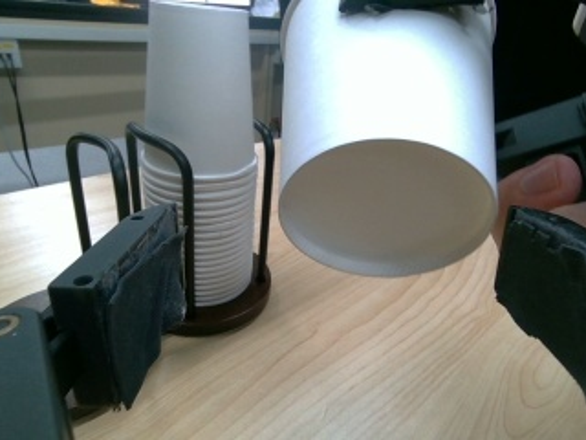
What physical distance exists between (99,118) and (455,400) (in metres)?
1.541

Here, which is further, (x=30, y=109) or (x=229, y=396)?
(x=30, y=109)

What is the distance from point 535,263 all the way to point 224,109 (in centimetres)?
18.1

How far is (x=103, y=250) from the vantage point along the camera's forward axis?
76 mm

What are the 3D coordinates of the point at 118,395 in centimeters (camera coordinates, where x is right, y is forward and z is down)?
(-3.2, 7.2, 3.2)

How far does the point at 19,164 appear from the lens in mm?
1436

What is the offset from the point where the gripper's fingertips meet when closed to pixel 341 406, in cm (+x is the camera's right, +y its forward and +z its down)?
(1.6, 12.0, 10.3)

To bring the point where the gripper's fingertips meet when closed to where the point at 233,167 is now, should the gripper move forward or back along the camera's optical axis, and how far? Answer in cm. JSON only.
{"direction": "forward", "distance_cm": 12.8}

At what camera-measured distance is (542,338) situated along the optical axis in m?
0.085

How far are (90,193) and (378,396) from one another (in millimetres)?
361

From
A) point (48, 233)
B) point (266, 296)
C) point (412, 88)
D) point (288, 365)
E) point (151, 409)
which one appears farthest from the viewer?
point (48, 233)

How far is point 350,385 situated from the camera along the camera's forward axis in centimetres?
24.6

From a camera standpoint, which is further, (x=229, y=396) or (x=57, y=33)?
(x=57, y=33)

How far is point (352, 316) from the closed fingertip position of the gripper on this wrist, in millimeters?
204

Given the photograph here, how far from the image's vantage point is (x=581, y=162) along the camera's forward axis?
133 mm

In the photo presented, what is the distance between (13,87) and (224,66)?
1358mm

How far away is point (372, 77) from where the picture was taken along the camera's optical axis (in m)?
0.094

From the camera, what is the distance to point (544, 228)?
3.31 inches

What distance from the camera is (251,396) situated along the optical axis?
0.765 feet

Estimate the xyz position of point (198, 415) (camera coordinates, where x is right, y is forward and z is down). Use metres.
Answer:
(-0.052, 0.220, 0.108)

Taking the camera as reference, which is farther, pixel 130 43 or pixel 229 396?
pixel 130 43

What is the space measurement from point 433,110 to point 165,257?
0.069 m

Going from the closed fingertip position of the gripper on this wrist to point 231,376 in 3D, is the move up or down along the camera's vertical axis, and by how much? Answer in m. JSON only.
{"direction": "down", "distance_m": 0.090}

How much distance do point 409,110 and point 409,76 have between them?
0.035 feet

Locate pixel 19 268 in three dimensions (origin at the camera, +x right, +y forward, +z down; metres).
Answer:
(-0.216, 0.315, 0.038)

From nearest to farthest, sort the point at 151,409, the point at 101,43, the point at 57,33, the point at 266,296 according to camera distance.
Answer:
the point at 151,409
the point at 266,296
the point at 57,33
the point at 101,43

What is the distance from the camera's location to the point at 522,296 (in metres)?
0.091
